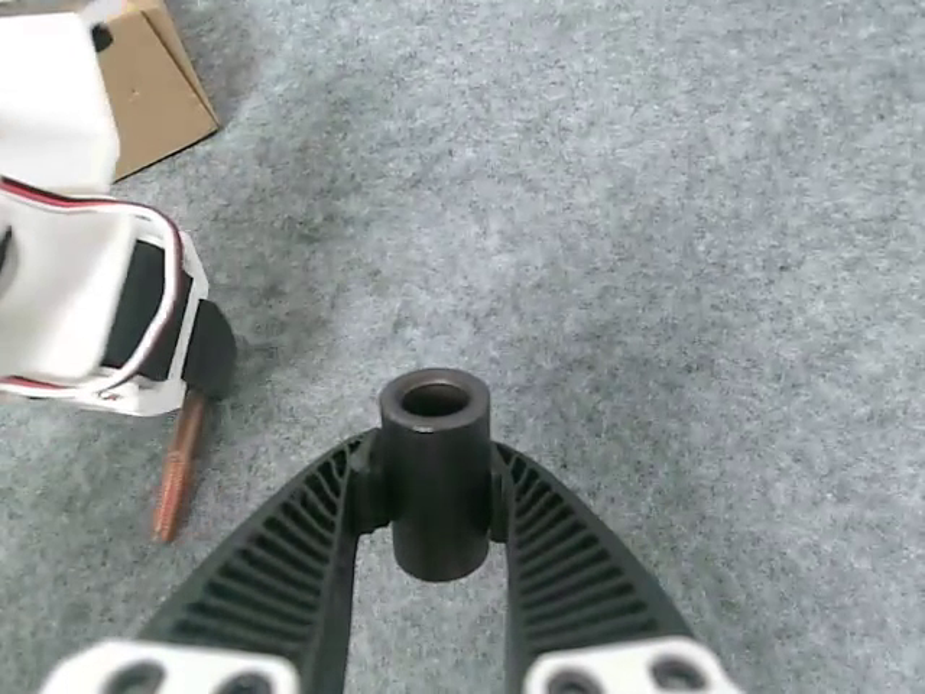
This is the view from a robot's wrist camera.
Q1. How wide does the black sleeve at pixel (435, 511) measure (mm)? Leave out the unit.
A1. 19

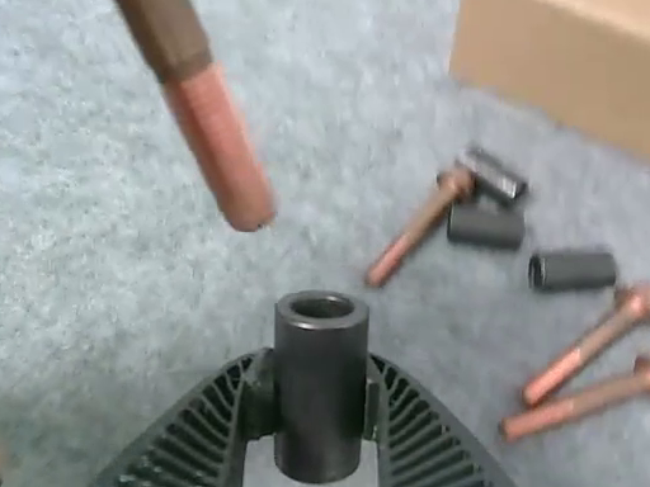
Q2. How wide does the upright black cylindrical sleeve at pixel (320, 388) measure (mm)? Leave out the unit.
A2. 19

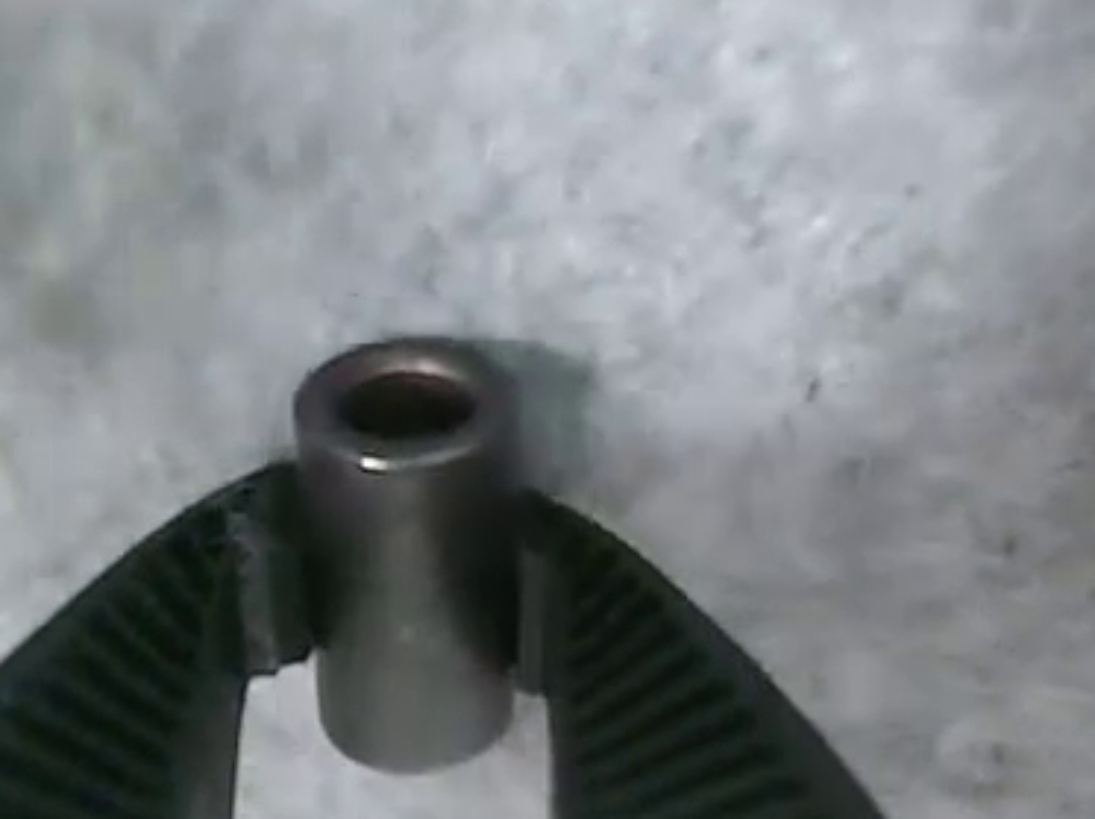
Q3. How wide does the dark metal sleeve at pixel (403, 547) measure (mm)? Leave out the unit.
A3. 18

